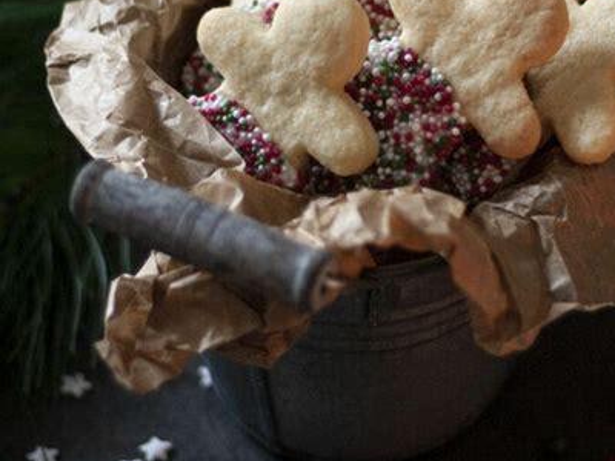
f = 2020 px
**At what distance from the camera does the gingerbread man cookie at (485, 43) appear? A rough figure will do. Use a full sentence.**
The range from the camera to the gingerbread man cookie at (485, 43) is 66 centimeters.

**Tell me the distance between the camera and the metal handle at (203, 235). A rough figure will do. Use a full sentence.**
Measured from the camera, the metal handle at (203, 235) is 60 centimeters away.

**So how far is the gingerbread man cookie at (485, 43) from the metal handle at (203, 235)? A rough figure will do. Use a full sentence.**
The Euclidean distance from the gingerbread man cookie at (485, 43) to the metal handle at (203, 235) measures 12 centimeters.

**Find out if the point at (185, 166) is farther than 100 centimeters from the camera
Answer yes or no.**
no

